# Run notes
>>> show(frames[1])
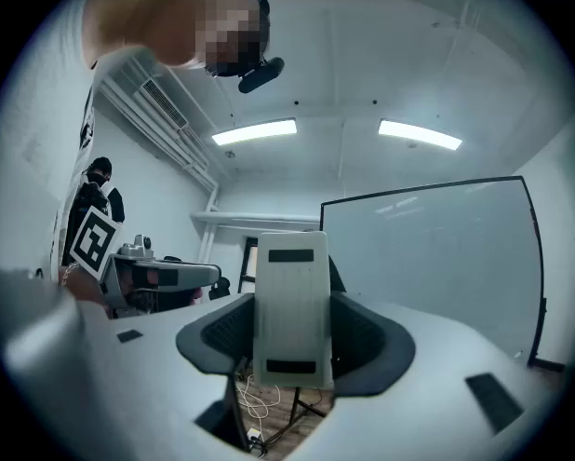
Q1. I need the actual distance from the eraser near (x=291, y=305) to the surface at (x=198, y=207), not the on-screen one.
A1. Close to 3.33 metres.

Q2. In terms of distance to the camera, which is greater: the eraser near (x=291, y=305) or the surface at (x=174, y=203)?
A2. The surface at (x=174, y=203) lies farther out.

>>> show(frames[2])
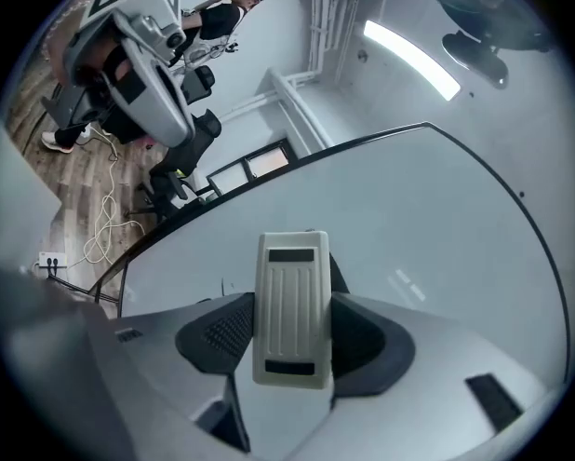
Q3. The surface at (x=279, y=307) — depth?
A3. Close to 0.09 metres.

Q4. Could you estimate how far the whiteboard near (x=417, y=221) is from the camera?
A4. Roughly 0.13 metres.

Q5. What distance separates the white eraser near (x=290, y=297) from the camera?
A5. I'd say 0.09 metres.

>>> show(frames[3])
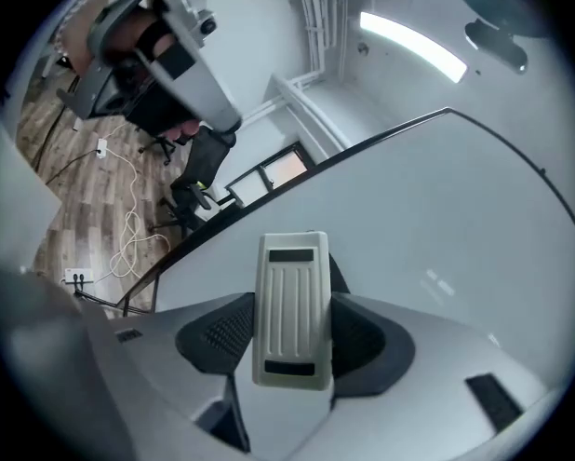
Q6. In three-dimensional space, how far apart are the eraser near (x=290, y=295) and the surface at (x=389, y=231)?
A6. About 0.12 metres, straight-line.

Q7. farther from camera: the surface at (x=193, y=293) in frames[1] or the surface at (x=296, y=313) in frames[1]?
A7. Looks like the surface at (x=193, y=293) in frames[1].

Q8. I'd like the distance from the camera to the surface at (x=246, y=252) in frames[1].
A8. The camera is 2.92 metres from the surface at (x=246, y=252) in frames[1].

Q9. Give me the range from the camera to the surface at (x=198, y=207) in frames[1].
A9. 2.75 metres.

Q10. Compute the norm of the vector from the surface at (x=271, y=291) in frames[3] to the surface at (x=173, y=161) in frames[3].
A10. It's about 2.34 metres.

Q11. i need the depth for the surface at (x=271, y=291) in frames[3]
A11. Maybe 0.09 metres.

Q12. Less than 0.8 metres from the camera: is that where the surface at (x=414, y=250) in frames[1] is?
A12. yes

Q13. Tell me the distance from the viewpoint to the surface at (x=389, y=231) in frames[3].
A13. Roughly 0.13 metres from the viewpoint.

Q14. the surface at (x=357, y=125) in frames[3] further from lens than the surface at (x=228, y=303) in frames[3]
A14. yes

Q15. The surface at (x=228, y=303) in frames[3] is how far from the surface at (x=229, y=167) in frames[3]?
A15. ~2.66 metres

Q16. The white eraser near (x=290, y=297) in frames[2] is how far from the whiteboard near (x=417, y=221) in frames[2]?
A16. Approximately 0.16 metres.

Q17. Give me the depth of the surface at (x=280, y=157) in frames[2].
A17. It's 2.23 metres away.

